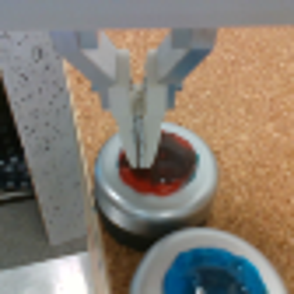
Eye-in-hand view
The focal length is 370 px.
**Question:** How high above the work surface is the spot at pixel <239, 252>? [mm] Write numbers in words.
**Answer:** Thirty-nine millimetres

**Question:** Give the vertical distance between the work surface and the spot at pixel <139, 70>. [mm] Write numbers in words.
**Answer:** Zero millimetres

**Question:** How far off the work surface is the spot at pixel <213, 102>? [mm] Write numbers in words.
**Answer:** Zero millimetres

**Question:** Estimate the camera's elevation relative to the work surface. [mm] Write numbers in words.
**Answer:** One hundred eighty-nine millimetres

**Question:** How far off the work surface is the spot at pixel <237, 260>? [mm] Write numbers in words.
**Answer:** Forty-four millimetres

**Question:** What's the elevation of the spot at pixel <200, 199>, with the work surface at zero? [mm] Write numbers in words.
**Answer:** Thirty-five millimetres

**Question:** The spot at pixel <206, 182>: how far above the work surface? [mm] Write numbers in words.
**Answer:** Thirty-eight millimetres

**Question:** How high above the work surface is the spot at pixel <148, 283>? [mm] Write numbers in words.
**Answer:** Forty-one millimetres

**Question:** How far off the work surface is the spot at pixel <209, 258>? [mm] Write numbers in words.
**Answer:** Forty-four millimetres

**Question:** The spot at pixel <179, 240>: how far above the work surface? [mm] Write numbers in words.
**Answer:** Forty millimetres

